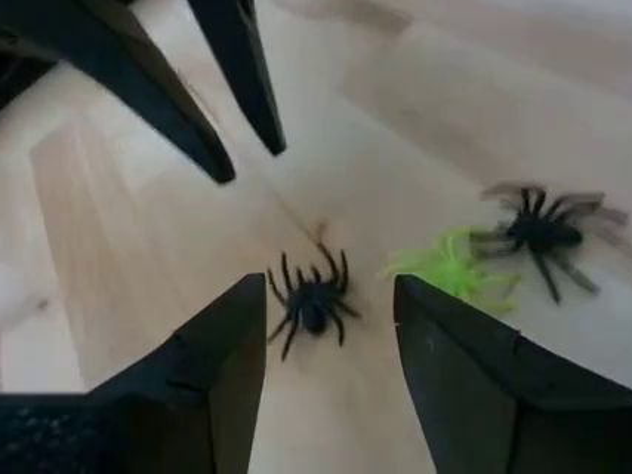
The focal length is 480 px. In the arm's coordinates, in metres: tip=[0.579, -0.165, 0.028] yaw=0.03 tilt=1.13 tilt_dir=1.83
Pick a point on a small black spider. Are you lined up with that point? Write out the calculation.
Small black spider: at (311, 304)
Spot straight below the gripper: (364, 335)
Gap right in the image ≈ -0.014 m
Gap up in the image ≈ 0.011 m
Image right, in the arm's axes = (cos(yaw), sin(yaw)) = (cos(0.03), sin(0.03)) = (1.000, 0.030)
Image up, in the arm's axes = (-sin(yaw), cos(yaw)) = (-0.030, 1.000)
Move = gap right × image right + gap up × image up = -0.014 × (1.000, 0.030) + 0.011 × (-0.030, 1.000) = (-0.014, 0.011) m
New position = tip + move = (0.579, -0.165) + (-0.014, 0.011) = (0.565, -0.154) m
Distance to move = √((-0.014)² + 0.011²) = 0.018 m
Lined up (within 0.02 m)? 0.018 < 0.02, so yes
